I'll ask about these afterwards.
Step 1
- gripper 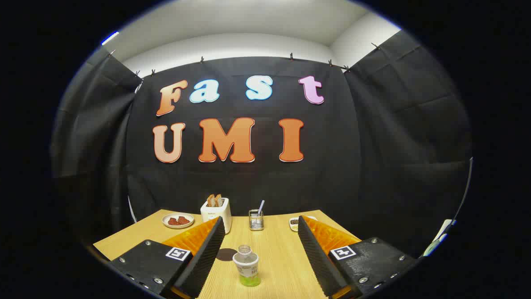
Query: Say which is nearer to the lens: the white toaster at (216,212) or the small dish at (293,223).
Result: The white toaster
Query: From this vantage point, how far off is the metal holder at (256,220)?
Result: 64.0 cm
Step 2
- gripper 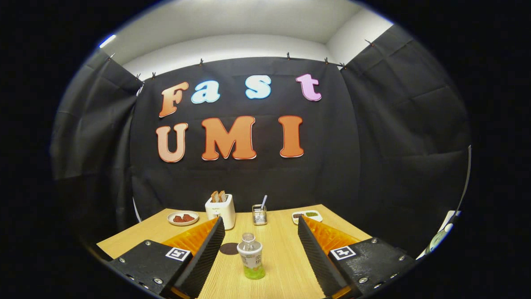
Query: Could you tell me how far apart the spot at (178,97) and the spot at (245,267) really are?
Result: 128.2 cm
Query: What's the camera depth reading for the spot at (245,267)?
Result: 26.9 cm
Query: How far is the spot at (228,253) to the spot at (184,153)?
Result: 78.1 cm
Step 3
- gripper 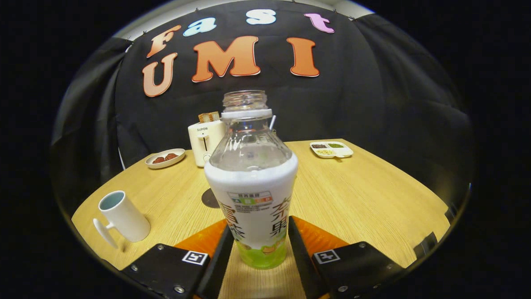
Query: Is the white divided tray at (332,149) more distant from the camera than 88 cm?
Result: No
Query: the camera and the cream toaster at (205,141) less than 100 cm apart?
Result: Yes
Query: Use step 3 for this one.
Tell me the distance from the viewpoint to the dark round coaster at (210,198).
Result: 28.4 cm
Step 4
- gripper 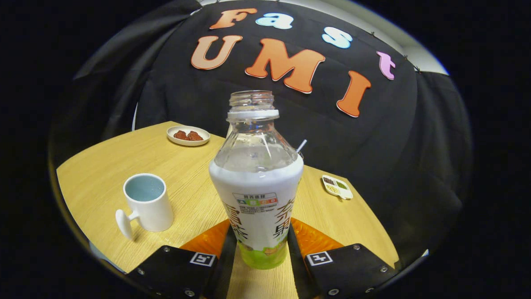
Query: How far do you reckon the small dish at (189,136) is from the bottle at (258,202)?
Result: 61.2 cm
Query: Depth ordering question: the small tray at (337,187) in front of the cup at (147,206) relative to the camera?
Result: No
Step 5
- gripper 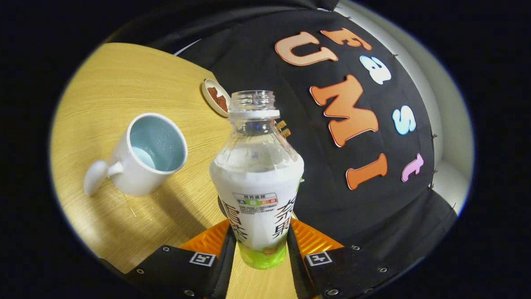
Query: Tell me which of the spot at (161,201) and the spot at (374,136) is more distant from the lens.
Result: The spot at (374,136)
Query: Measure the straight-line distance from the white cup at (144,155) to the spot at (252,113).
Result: 21.0 cm
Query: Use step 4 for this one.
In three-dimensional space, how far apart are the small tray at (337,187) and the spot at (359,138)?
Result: 36.5 cm
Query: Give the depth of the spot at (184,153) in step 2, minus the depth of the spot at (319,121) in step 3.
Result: 20.0 cm
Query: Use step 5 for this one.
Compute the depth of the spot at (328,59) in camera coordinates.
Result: 60.4 cm
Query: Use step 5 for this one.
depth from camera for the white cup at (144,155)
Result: 17.4 cm
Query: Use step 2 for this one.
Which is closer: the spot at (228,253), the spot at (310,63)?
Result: The spot at (228,253)
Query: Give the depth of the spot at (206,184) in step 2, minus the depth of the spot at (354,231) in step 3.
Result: 71.4 cm
